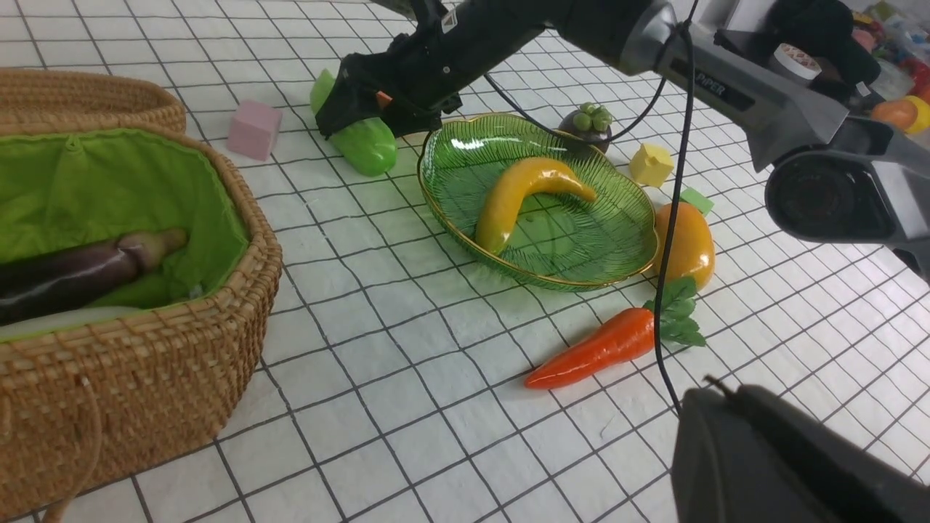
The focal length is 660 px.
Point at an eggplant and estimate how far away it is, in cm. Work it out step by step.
Pixel: (53, 282)
Edges: (85, 245), (98, 298)
Apparent span = sqrt((98 - 85)^2 + (298 - 245)^2) = 55 px
Actual span ≈ 3.4 cm
Distance = focal length * actual span / apparent span = 660 * 3.4 / 55 = 40.8 cm
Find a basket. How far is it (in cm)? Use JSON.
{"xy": [124, 386], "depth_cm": 31.2}
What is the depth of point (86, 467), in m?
0.343
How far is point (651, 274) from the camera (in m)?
0.680
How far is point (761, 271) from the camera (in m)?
0.767
